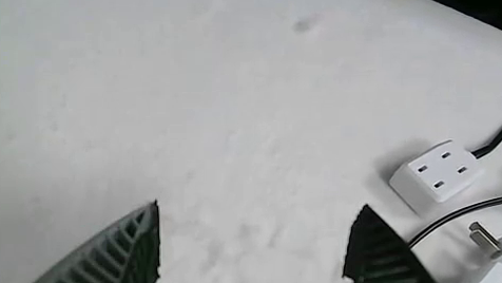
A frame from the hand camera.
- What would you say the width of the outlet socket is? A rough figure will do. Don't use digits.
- Three centimetres
